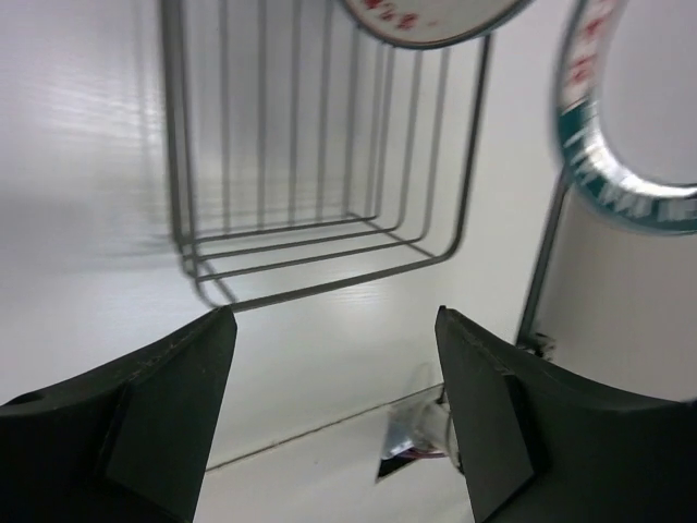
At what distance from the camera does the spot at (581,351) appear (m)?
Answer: The spot at (581,351) sits about 0.91m away.
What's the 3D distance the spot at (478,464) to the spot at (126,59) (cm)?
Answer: Roughly 30cm in a straight line.
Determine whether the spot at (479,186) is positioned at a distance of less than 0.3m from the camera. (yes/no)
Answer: no
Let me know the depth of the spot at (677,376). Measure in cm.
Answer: It's 77cm away.
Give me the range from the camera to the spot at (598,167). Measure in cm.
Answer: It's roughly 21cm from the lens.
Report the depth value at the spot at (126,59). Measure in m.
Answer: Looks like 0.27m.
